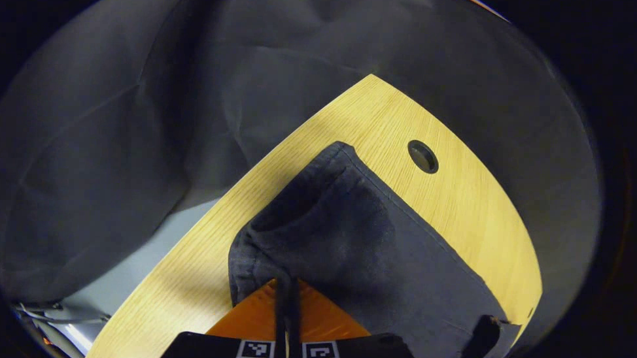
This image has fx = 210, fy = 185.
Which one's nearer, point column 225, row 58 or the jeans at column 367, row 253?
jeans at column 367, row 253

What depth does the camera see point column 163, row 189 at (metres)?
0.541

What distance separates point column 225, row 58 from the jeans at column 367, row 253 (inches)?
20.0

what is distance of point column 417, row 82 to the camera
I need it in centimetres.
35.5

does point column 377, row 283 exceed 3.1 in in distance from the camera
Yes.

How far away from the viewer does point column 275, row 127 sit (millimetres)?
588

